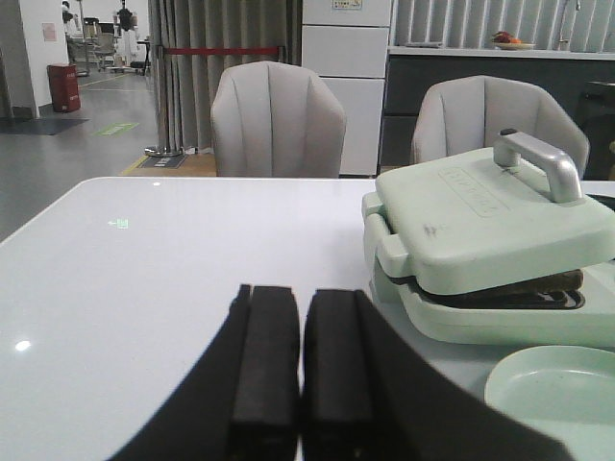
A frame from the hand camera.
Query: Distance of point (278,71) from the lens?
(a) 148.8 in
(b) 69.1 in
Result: b
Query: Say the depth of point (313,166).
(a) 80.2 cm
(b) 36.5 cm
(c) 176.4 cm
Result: c
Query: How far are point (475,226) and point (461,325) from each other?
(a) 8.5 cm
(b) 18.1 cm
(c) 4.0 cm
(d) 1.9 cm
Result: a
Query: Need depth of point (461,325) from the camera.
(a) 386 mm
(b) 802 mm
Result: a
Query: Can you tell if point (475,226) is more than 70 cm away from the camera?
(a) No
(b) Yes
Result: a
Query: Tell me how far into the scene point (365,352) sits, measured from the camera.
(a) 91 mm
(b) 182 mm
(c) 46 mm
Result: a
